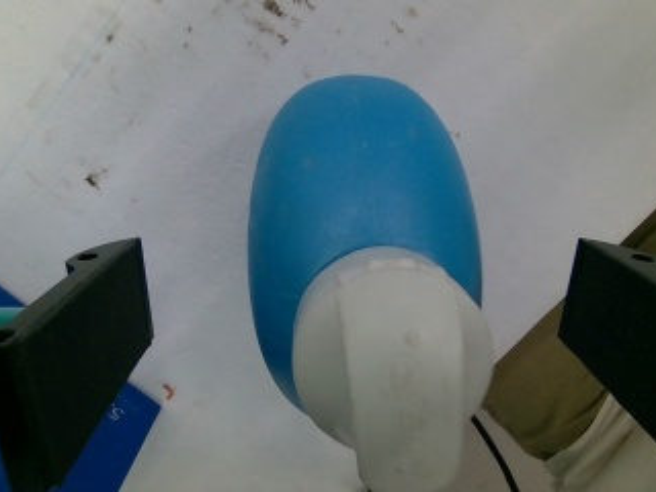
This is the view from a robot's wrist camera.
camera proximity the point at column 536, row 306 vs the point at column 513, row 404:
the point at column 536, row 306
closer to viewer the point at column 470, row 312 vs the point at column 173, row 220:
the point at column 470, row 312
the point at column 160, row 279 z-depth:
0.258m
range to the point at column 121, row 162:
0.241m
